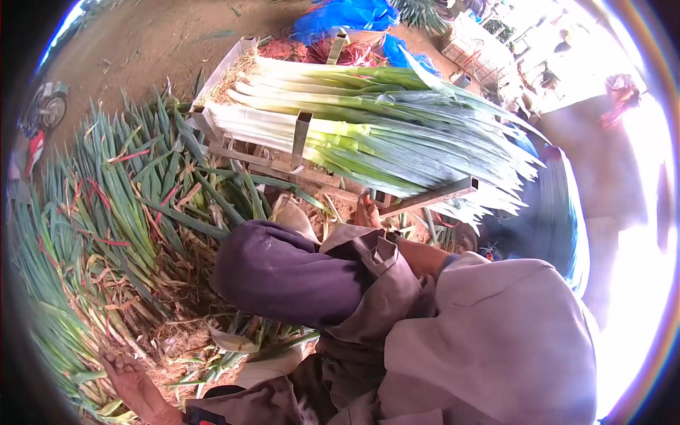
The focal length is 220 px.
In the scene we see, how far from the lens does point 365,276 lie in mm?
389

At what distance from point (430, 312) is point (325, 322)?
0.579 ft

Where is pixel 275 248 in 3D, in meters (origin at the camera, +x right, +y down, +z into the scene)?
(-0.085, 0.049, 0.279)

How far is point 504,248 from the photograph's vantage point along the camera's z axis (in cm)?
72.3

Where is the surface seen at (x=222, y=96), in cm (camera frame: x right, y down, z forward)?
(-30.9, -30.4, 45.9)

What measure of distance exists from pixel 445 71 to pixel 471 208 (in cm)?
116.5

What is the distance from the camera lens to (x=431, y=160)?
42.6 centimetres

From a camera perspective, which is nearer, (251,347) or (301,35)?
(251,347)

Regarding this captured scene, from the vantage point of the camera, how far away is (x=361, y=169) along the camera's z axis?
0.512 meters

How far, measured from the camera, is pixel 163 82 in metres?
0.686

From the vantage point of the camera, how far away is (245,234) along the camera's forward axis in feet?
0.856

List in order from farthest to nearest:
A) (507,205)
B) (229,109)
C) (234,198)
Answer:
1. (234,198)
2. (507,205)
3. (229,109)

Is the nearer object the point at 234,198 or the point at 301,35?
the point at 234,198

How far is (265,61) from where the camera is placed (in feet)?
1.687

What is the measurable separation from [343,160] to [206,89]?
40.4cm

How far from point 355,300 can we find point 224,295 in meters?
0.195

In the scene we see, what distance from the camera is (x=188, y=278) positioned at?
0.515 metres

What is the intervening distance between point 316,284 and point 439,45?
68.72 inches

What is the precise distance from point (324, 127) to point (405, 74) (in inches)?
11.41

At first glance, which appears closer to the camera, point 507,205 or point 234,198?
point 507,205

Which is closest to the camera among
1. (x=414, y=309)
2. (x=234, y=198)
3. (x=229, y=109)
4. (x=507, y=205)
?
(x=414, y=309)

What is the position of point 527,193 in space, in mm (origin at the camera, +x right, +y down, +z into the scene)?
(844, -81, 701)

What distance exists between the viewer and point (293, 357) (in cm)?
54.1
